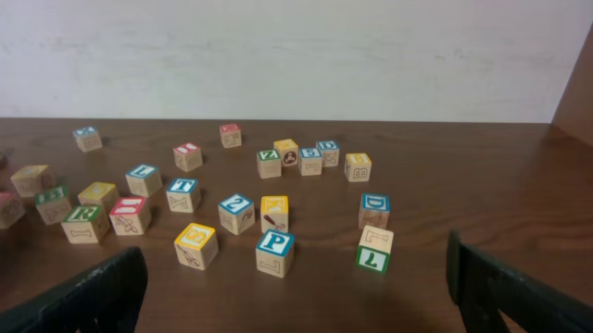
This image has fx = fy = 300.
**Scanning the image from right to left, is the yellow-faced cube at [357, 166] passed before the patterned cube at [235, 208]?**
Yes

**Going left to right through the image, is the yellow-faced cube at [357, 166] the first of the patterned cube at [235, 208] and the yellow-faced cube at [357, 166] you would count?**
No

